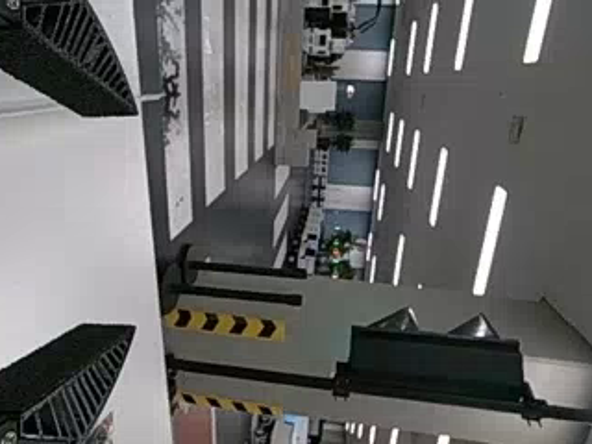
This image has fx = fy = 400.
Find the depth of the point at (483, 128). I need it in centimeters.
469.3 cm
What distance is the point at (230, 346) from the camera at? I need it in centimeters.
260.4 cm
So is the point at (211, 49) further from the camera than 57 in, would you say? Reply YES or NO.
YES
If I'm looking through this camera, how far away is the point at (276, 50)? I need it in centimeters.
586.9 cm
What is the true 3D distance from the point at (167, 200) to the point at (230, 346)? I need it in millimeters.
1030 mm
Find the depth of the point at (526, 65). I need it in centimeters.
374.4 cm
